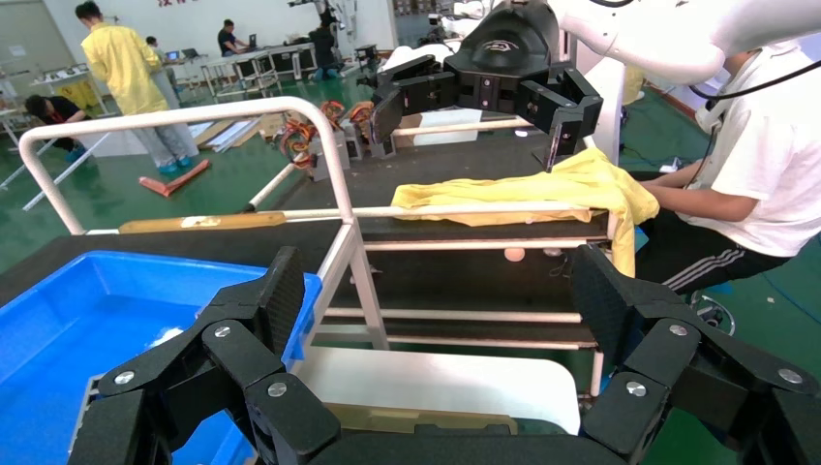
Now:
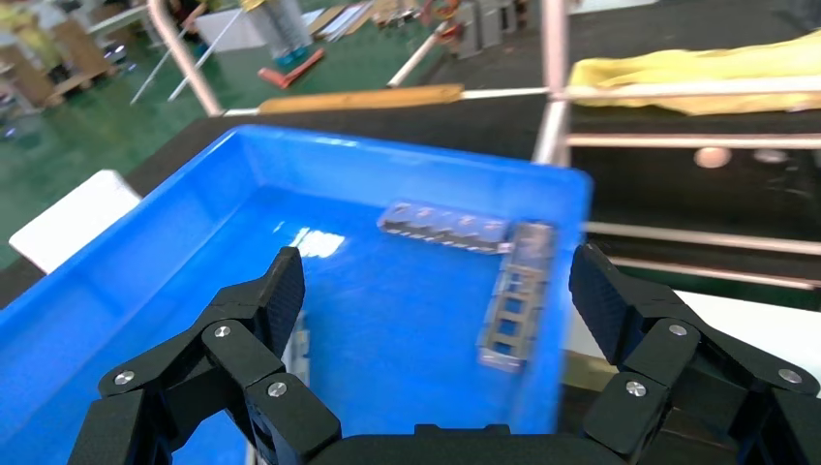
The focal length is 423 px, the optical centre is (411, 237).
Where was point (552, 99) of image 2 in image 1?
[344, 223]
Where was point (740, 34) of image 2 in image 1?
[508, 169]
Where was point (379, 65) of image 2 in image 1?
[266, 173]
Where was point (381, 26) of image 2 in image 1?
[268, 140]
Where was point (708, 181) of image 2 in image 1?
[510, 272]
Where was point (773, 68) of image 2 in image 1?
[518, 195]
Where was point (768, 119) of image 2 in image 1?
[520, 229]
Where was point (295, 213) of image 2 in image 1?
[134, 315]
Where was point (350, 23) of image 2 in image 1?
[238, 137]
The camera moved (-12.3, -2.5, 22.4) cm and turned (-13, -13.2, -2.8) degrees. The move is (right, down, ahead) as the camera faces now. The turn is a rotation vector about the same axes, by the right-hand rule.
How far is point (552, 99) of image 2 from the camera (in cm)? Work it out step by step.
Same point in image 1: (344, 223)
Lens distortion: small
With the camera's turn undone = (344, 223) rotated by (13, 13.2, 2.8) degrees = (445, 124)
Parallax in x = 445 - 552 = -107 px
Pixels from centre = 445 - 411 = 34 px
Depth = (focal length * move right - pixels from centre * move ahead) / parallax = (423 * (-12.3) - 34 * 22.4) / (-107) = (-5202.9 - 761.6) / (-107) = -5964.5 / (-107) = 55.7 cm
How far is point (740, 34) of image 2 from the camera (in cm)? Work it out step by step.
Same point in image 1: (508, 169)
Lens distortion: small
With the camera's turn undone = (508, 169) rotated by (13, 13.2, 2.8) degrees = (636, 62)
Parallax in x = 636 - 740 = -104 px
Pixels from centre = 636 - 411 = 225 px
Depth = (focal length * move right - pixels from centre * move ahead) / parallax = (423 * (-12.3) - 225 * 22.4) / (-104) = (-5202.9 - 5040) / (-104) = -10242.9 / (-104) = 98.5 cm
